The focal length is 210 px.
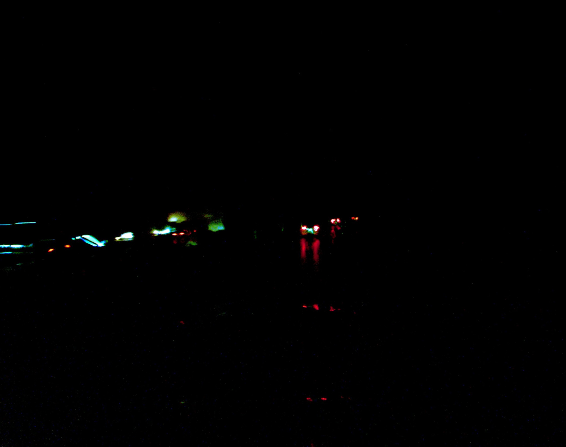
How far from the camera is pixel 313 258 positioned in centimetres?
880

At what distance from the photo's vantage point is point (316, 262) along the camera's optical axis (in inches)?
323

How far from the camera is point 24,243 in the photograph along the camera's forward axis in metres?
25.5

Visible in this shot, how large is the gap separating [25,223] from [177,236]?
57.2ft

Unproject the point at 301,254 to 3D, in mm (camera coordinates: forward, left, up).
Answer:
(9727, -659, -1479)

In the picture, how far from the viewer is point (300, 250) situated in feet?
37.5

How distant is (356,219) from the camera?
5987 centimetres

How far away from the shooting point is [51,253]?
14.1 metres

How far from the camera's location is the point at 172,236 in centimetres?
3763

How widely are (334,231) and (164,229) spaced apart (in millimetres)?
37538

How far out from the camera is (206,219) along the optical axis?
10474 mm

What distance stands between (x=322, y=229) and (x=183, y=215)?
40.8 feet

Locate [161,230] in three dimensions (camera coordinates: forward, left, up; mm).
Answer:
(9947, 5905, -389)

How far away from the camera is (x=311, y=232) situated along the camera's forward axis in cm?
1946

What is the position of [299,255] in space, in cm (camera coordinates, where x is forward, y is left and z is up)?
(971, -55, -152)
